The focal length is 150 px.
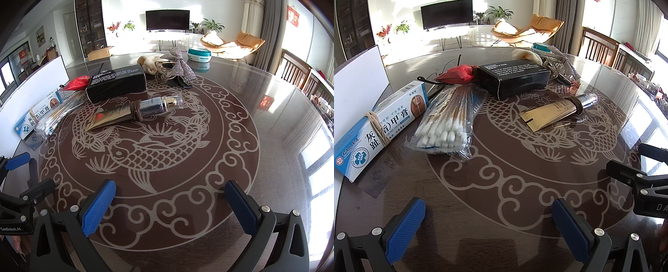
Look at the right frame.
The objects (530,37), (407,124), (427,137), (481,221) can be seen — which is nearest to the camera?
(481,221)

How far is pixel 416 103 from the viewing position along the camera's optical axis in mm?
160

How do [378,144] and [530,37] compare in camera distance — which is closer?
[378,144]

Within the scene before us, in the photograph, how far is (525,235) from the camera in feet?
0.306

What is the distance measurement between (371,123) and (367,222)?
0.318 feet

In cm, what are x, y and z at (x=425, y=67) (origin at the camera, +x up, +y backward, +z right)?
(17.0, -30.3, -17.4)

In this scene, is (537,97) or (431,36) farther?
(431,36)

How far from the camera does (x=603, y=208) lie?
108 mm

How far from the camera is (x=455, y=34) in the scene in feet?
6.626

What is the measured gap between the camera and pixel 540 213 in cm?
10.6

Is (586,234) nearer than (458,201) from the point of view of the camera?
Yes

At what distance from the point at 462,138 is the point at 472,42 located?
2672 millimetres

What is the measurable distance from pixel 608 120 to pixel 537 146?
15.9 centimetres

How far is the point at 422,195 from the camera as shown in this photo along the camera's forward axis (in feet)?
0.352

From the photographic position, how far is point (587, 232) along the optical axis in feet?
0.200

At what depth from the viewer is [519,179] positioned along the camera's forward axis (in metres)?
0.125

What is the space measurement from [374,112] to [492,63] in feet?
0.576

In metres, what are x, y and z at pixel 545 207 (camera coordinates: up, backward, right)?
(-0.056, -0.109, 0.037)

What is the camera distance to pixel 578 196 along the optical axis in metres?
0.116

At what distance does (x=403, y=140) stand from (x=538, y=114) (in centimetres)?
16.2

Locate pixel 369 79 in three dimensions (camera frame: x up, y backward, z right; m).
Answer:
(0.112, -0.177, -0.224)

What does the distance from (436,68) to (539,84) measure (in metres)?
0.223

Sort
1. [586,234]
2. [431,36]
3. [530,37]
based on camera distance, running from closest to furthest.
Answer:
[586,234]
[530,37]
[431,36]
